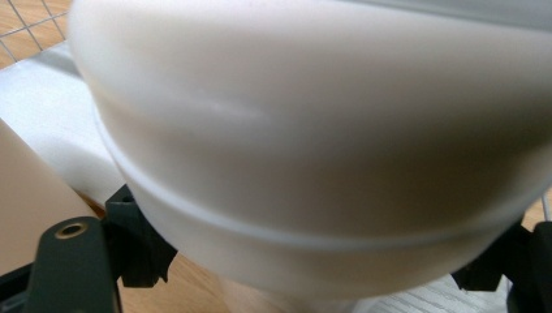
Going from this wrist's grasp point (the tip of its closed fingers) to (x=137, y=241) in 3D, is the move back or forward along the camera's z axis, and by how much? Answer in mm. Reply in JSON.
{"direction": "back", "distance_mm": 39}

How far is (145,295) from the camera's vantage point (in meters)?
0.136

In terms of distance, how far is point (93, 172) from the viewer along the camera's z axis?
0.170 meters

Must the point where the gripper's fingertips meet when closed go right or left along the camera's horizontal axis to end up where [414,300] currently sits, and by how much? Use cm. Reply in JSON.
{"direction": "right", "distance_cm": 5.1}

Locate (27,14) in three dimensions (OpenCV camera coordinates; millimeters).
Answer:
(-319, -182, 364)

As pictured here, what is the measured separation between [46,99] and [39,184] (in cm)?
15.3

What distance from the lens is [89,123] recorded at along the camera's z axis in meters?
0.200

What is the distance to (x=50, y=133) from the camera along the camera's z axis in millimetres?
194

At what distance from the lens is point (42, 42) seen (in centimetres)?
31.3

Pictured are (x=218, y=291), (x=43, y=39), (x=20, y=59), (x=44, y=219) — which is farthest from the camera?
(x=43, y=39)

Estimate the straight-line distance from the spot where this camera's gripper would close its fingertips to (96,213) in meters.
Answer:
0.123

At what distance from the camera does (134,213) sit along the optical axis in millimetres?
73

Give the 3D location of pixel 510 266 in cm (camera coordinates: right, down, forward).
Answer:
(5.9, 2.8, 7.1)

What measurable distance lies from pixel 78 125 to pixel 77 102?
0.099 feet

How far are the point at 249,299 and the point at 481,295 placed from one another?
0.090 metres

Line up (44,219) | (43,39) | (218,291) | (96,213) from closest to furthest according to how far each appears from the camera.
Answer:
(44,219), (218,291), (96,213), (43,39)

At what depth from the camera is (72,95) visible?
0.730 ft

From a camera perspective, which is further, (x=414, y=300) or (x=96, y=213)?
(x=96, y=213)

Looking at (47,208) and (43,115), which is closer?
(47,208)

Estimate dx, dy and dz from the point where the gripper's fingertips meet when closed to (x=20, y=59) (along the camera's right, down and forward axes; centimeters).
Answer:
(-27.1, -10.6, 17.7)

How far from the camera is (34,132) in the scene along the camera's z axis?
0.196 metres

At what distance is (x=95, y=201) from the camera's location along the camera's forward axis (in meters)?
0.157

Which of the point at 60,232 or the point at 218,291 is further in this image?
the point at 218,291

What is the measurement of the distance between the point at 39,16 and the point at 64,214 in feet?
1.240

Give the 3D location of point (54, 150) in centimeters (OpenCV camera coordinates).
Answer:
(-14.5, -0.4, 18.3)

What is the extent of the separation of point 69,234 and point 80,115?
0.179 metres

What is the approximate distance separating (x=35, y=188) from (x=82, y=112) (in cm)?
12.4
